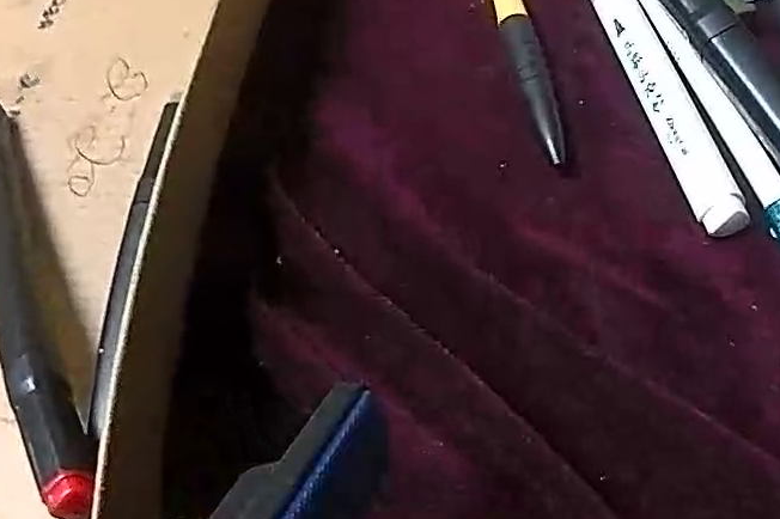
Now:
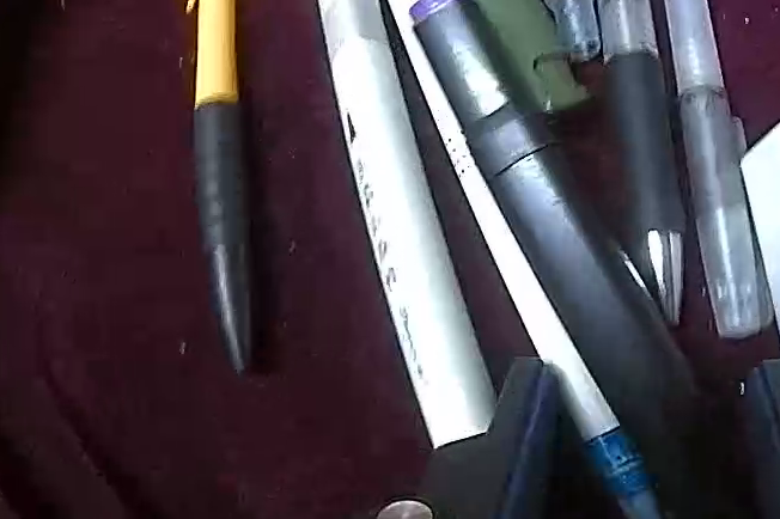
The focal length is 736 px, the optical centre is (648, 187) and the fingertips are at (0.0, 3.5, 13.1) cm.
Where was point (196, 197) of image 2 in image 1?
[509, 71]
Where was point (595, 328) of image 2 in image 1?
out of view
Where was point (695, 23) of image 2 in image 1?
out of view
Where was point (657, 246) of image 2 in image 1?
out of view
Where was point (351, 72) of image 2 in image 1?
out of view
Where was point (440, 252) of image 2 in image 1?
[687, 92]
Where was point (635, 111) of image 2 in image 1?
out of view
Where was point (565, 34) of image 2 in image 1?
out of view
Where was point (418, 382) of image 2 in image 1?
[685, 160]
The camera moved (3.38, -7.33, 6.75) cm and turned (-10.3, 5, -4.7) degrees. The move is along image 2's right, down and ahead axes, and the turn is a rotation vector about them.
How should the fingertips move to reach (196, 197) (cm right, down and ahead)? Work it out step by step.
In image 1: (509, 71)
Lens distortion: large, but it mostly cancels out here
With the camera's turn undone = (509, 71) rotated by (10.3, -5, 4.7) degrees = (449, -89)
Disparity in y = -89 - 197 = -286 px
Pixels from centre = -89 - 187 = -276 px
Depth = (focal length * move down - pixels from centre * move ahead) / disparity = (736 * (-7.33) - (-276) * 6.75) / (-286) = (-5394.88 - (-1863)) / (-286) = -3531.88 / (-286) = 12.3 cm
Right of the camera ~ -8.7 cm
Down from the camera ~ 0.2 cm
Offset = (right, down, depth) - fingertips = (-8.7, 0.2, 12.3) - (0.0, 3.5, 13.1) = (-8.7, -3.3, -0.8) cm
Between the fingers? no
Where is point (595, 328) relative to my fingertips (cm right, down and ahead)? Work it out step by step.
In image 1: out of view, so can't triangulate
Depth ~ 11.8 cm
Right of the camera = (x - centre x) * depth / focal length = (595 - 648) * 11.8 / 736 = -0.8 cm
Down from the camera = (y - centre y) * depth / focal length = (328 - 187) * 11.8 / 736 = 2.3 cm
Offset = (right, down, depth) - fingertips = (-0.8, 2.3, 11.8) - (0.0, 3.5, 13.1) = (-0.8, -1.2, -1.3) cm
Between the fingers? maybe
